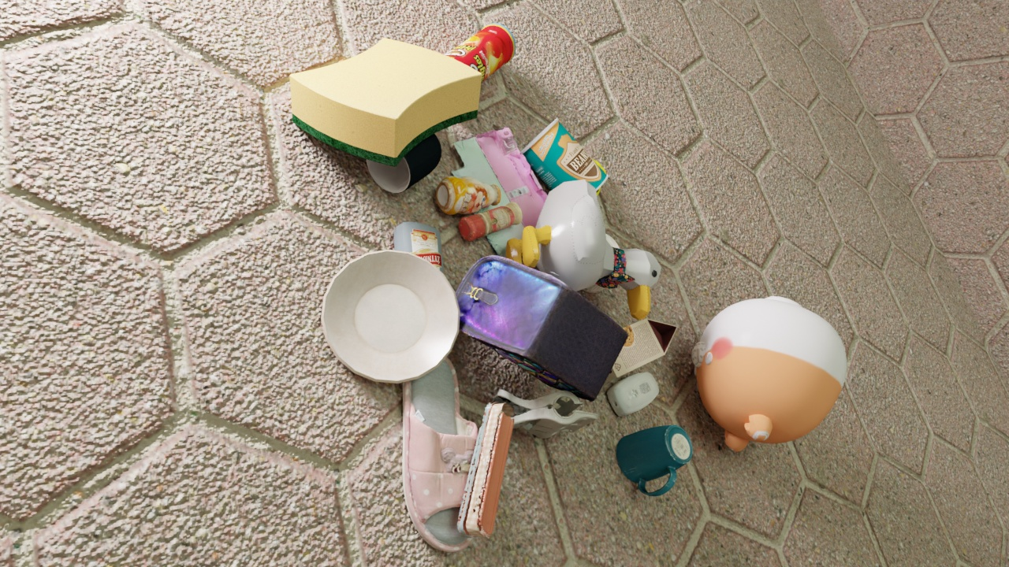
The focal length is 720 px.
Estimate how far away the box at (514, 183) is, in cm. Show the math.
Edge pixels: (465, 139), (519, 237)
True size ≈ 19.8 cm
Size in the image = √((519 − 465)² + (237 − 139)²) = 112 px
Depth = focal length × true size / size in the image = 720 × 19.8 / 112 = 127.3 cm
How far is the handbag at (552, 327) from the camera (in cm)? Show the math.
Edge pixels: (463, 277), (611, 370)
True size ≈ 25.8 cm
Size in the image = √((611 − 463)² + (370 − 277)²) = 175 px
Depth = focal length × true size / size in the image = 720 × 25.8 / 175 = 106.1 cm
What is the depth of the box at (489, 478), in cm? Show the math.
Edge pixels: (499, 402), (473, 535)
True size ≈ 18.1 cm
Size in the image = √((499 − 473)² + (535 − 402)²) = 136 px
Depth = focal length × true size / size in the image = 720 × 18.1 / 136 = 95.8 cm
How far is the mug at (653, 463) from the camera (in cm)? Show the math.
Edge pixels: (616, 455), (692, 455)
True size ≈ 12.4 cm
Size in the image = 692 − 616 = 76 px
Depth = focal length × true size / size in the image = 720 × 12.4 / 76 = 117.5 cm
